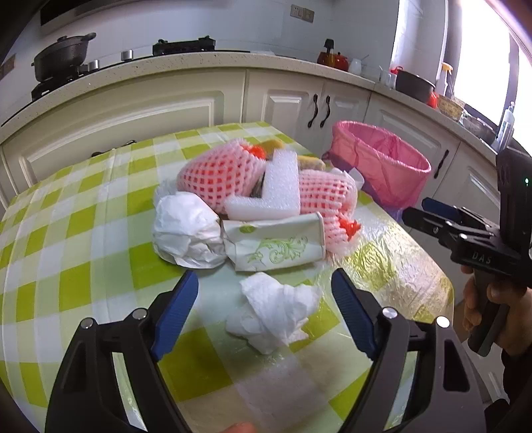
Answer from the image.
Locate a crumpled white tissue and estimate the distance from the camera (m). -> (x=272, y=309), 0.130 m
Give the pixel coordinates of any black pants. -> black pants not found
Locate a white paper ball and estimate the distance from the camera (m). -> (x=186, y=230), 0.149 m
